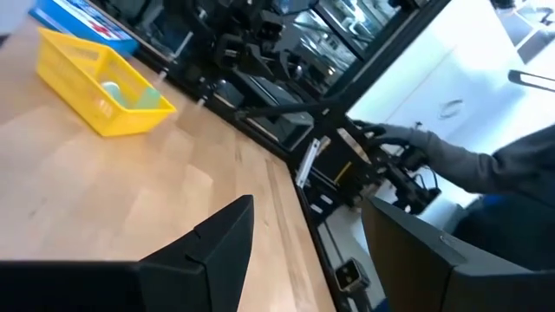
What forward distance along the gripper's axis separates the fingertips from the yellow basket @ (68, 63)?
23.7 centimeters.
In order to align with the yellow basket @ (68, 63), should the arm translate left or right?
Left.
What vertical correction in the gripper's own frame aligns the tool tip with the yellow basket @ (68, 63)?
5.0 centimeters up.
